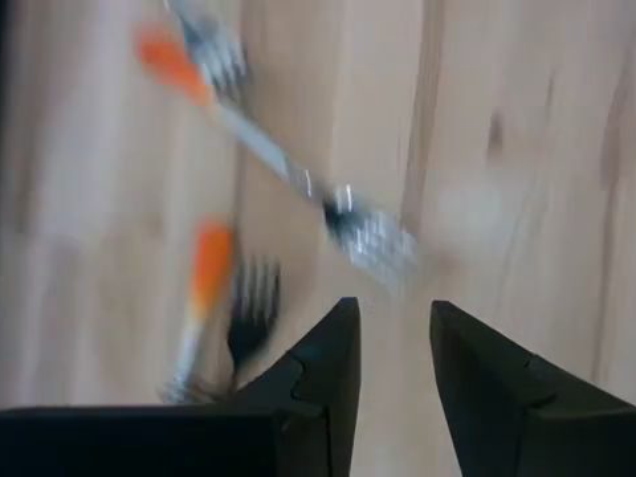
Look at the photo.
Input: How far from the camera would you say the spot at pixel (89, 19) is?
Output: 25.4 cm
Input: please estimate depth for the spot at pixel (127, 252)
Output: 25.5 cm
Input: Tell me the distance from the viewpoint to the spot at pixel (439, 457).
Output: 24.0 cm
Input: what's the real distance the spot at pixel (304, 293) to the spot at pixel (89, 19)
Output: 19.7 cm
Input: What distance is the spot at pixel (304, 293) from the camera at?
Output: 24.6 cm
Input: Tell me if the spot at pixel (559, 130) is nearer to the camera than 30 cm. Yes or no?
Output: yes
